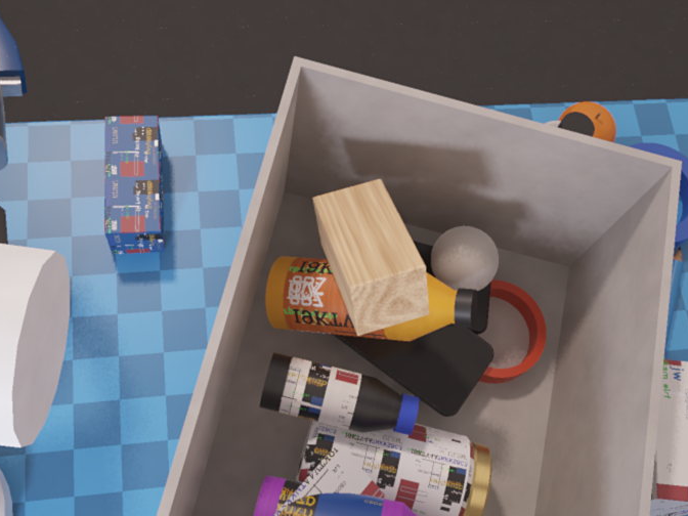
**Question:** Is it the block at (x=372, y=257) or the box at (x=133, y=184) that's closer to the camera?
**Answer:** It looks like the block is nearer.

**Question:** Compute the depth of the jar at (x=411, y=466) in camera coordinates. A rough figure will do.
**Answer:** Around 0.69 m.

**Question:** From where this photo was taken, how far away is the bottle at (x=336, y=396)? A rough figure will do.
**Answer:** I'd estimate 0.67 m.

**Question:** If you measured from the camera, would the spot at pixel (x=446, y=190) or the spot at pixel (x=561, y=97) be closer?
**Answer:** The spot at pixel (x=446, y=190) is closer to the camera.

